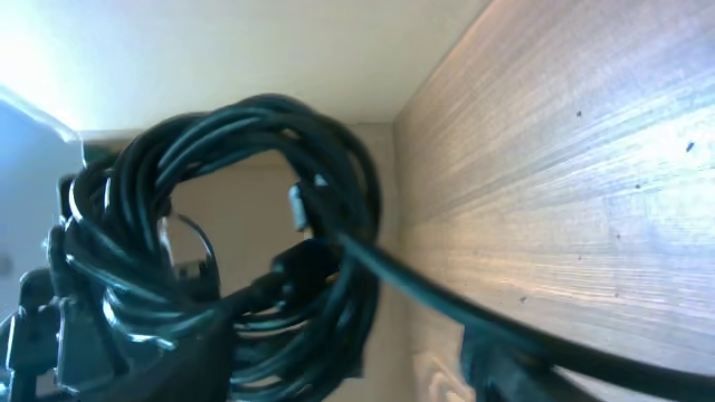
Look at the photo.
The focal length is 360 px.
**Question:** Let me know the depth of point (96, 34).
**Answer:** About 51.3 cm.

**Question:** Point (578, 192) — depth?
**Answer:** About 35.3 cm.

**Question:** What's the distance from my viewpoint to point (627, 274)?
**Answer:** About 30.4 cm.

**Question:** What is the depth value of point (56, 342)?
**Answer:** About 19.5 cm.

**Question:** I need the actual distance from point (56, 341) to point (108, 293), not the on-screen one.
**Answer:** About 8.9 cm.

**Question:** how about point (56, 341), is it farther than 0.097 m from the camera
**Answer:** Yep.

